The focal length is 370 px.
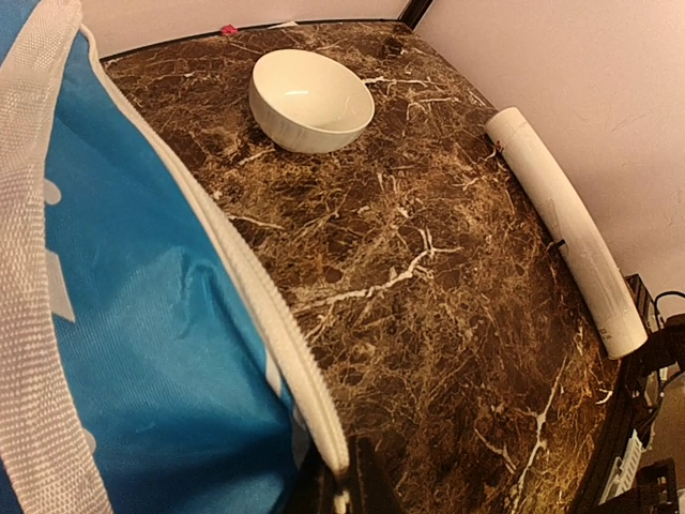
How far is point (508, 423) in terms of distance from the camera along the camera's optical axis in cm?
30.2

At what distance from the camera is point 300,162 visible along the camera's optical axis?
0.345 meters

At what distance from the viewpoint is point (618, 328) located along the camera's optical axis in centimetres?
38.2

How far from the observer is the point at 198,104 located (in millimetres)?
330

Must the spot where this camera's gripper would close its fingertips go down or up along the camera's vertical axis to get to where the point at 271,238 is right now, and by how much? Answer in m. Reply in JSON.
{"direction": "up", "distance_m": 0.070}

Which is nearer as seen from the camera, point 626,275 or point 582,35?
point 582,35

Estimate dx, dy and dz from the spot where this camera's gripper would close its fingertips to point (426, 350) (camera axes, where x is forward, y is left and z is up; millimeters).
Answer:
(212, -78, -26)

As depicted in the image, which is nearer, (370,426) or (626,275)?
(370,426)

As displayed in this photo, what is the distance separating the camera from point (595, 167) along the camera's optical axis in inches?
22.26

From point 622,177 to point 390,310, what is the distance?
1.894ft

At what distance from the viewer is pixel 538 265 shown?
427 mm

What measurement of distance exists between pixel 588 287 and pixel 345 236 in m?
0.355

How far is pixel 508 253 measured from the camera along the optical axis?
1.345 feet

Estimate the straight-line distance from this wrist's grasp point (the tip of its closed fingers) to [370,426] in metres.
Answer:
0.181

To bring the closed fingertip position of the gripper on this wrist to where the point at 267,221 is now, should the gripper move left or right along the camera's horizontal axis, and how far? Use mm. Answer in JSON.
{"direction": "left", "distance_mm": 58}

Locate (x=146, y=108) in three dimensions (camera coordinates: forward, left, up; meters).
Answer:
(0.304, 0.181, 0.145)

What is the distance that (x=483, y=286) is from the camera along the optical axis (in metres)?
0.367

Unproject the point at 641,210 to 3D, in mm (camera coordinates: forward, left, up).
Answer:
(525, -587, 91)

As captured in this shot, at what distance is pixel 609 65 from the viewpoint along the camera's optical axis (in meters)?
0.457

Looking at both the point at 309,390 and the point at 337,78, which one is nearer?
the point at 309,390

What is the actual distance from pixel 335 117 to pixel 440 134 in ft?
0.629

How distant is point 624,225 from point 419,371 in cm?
59.1

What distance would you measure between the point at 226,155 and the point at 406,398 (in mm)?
261

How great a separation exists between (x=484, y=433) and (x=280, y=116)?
0.323 meters

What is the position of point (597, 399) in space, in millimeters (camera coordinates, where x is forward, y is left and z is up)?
(368, -344, -184)

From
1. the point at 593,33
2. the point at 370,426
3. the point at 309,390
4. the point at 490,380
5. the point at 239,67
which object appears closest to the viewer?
the point at 309,390

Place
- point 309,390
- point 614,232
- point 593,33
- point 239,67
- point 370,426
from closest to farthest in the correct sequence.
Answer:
point 309,390, point 370,426, point 239,67, point 593,33, point 614,232
